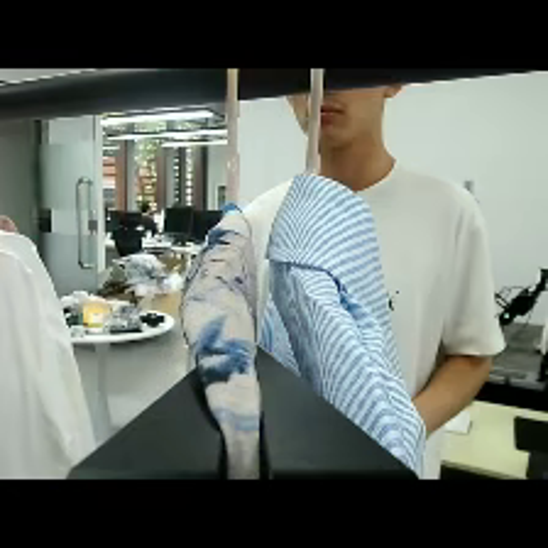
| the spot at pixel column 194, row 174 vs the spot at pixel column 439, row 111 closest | spot at pixel column 439, row 111 |
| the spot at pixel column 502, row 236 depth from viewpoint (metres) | 3.4 |
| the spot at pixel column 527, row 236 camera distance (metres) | 3.3 |
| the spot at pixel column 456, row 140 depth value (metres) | 3.4 |
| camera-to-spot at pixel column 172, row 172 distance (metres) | 5.2 |
